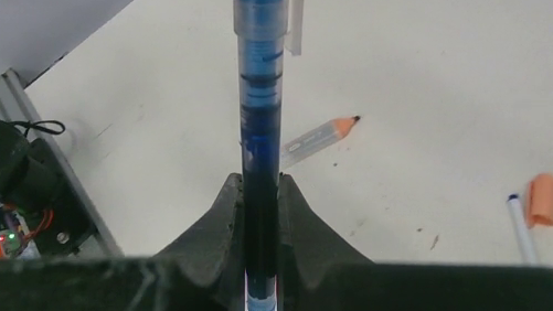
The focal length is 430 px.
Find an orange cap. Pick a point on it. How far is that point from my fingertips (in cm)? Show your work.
Where the fingertips would meet: at (263, 183), depth ≈ 14.9 cm
Orange cap: at (542, 195), depth ≈ 35.2 cm
Ahead = object depth - fingertip depth = 35.2 - 14.9 = 20.3 cm
Right of the fingertips ≈ 22.8 cm
Down from the fingertips ≈ 3.5 cm
Total distance = sqrt(ahead^2 + right^2 + down^2) = sqrt(20.3^2 + 22.8^2 + 3.5^2) = 30.7 cm
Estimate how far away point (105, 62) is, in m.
0.665
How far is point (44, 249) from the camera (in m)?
0.502
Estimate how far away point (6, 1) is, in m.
0.683
